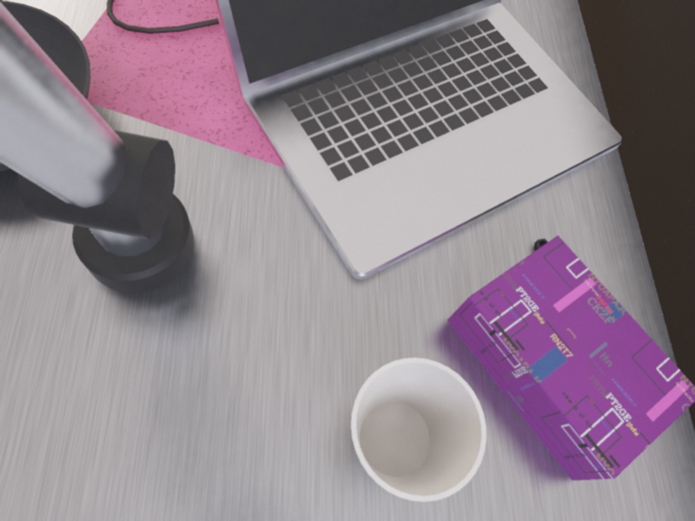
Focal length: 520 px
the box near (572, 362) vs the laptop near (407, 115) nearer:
the box
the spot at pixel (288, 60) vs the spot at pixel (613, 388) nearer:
the spot at pixel (613, 388)
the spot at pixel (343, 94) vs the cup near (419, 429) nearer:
the cup near (419, 429)
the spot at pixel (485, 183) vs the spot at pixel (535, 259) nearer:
the spot at pixel (535, 259)
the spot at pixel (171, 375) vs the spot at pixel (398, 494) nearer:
the spot at pixel (398, 494)
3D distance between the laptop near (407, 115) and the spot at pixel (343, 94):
6.7 centimetres
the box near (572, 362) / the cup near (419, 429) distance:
12.6 centimetres
